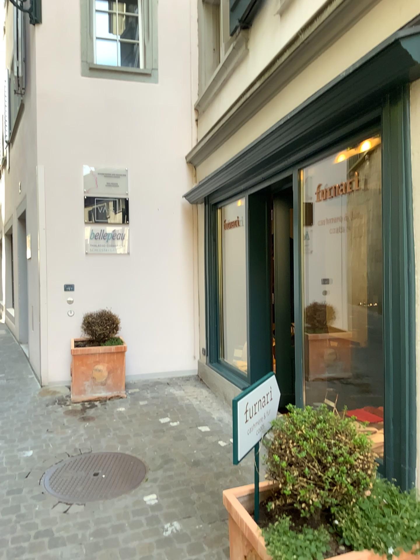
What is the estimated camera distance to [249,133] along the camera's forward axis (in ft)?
12.6

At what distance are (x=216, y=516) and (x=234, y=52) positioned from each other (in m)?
3.83

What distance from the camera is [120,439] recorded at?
12.4 ft

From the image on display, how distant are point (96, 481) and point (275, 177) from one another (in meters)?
2.52

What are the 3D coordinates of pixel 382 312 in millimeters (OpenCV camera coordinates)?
(809, 162, 2191)

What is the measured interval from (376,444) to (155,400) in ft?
10.7

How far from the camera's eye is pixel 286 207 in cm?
422

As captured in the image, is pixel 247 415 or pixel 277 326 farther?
pixel 277 326

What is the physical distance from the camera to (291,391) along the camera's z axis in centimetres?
425

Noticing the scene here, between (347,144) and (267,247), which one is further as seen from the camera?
(267,247)

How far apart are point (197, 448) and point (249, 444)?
195 centimetres

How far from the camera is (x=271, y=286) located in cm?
432

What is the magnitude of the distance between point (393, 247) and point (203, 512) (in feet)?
6.08

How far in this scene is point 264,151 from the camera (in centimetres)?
319

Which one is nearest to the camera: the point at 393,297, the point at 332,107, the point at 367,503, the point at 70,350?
the point at 367,503

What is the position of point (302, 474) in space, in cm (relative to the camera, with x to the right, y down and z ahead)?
(33, 71, 167)

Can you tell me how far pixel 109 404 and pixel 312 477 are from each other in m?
3.32

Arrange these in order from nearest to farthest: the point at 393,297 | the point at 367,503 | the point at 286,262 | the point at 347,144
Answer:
the point at 367,503 < the point at 393,297 < the point at 347,144 < the point at 286,262

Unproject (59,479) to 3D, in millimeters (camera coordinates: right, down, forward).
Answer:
(-1036, 1370, 3180)

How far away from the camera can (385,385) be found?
216 centimetres

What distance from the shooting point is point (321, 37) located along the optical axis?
2559mm

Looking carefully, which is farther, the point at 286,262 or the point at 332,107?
the point at 286,262

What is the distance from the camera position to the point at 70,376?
484 cm
